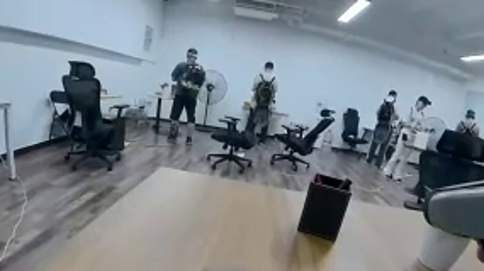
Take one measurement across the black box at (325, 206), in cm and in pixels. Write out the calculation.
True size ~ 8.5 cm
Edges: (306, 200), (345, 212)
Size in the image = sqrt((345 - 306)**2 + (212 - 200)**2) = 41 px
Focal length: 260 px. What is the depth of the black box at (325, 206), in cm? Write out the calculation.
Depth = focal length * true size / size in the image = 260 * 8.5 / 41 = 53.9 cm
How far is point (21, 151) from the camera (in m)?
2.527
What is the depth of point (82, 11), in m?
2.935
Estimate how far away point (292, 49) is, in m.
5.683
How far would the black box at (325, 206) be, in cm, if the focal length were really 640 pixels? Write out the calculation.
Depth = focal length * true size / size in the image = 640 * 8.5 / 41 = 132.7 cm
